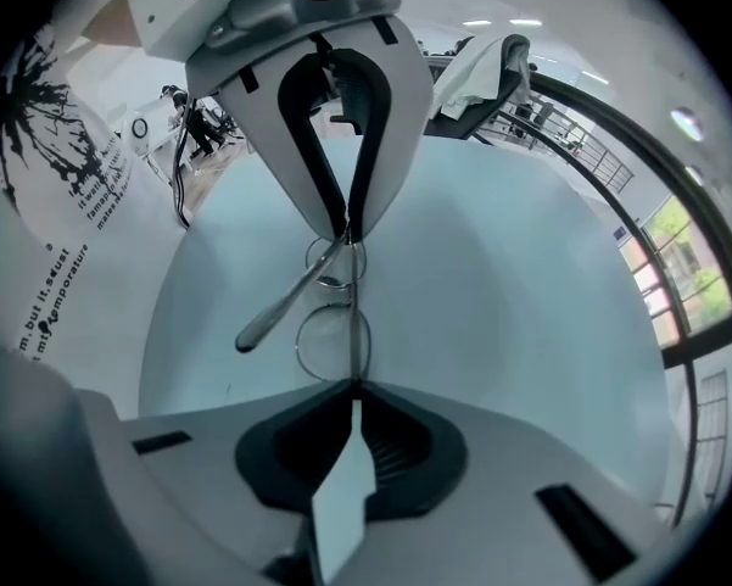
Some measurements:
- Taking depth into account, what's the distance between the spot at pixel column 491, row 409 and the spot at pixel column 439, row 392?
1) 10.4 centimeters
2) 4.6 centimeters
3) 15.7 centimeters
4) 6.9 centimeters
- 2) 4.6 centimeters
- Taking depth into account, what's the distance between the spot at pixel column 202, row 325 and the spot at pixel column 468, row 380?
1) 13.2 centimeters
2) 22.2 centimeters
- 2) 22.2 centimeters
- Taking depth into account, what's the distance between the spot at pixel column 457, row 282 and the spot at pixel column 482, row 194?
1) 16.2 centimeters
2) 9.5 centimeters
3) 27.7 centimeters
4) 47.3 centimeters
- 1) 16.2 centimeters
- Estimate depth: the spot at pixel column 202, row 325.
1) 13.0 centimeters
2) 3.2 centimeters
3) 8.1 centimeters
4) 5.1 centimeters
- 1) 13.0 centimeters
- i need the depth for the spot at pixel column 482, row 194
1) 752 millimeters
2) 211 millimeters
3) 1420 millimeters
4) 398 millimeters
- 2) 211 millimeters
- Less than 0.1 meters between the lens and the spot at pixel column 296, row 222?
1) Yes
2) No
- 2) No
